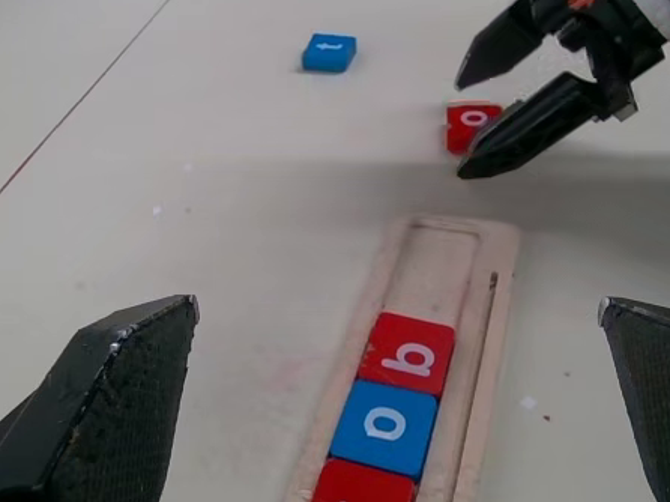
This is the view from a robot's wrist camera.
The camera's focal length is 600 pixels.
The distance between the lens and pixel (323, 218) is 28.3 cm.
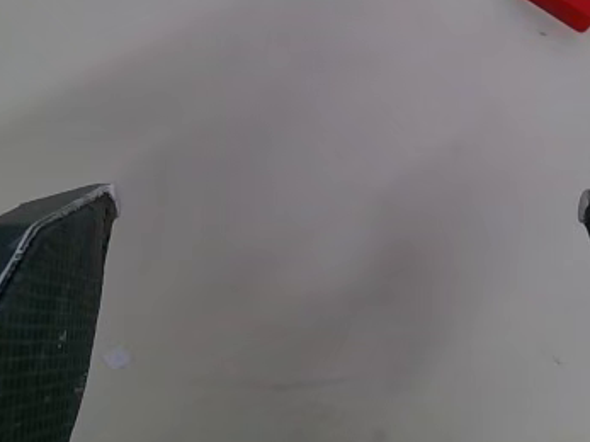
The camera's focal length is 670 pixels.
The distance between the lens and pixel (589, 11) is 21.9 cm.
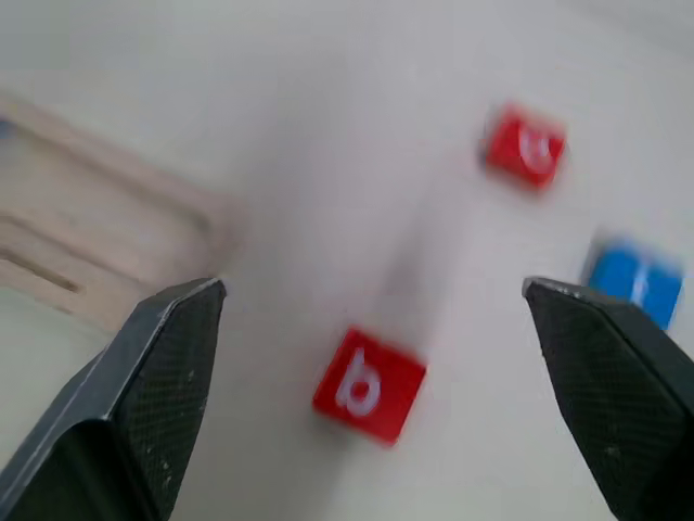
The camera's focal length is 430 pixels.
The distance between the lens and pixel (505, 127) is 18.0 cm.
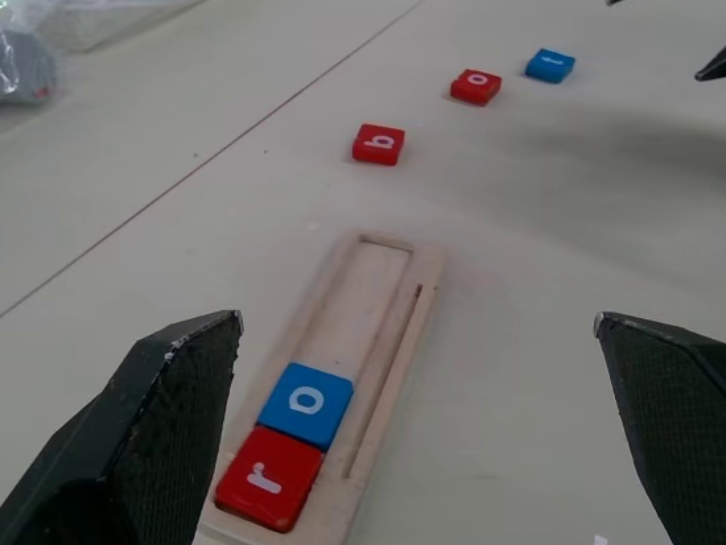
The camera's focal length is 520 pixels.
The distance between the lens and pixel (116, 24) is 43.3 cm.
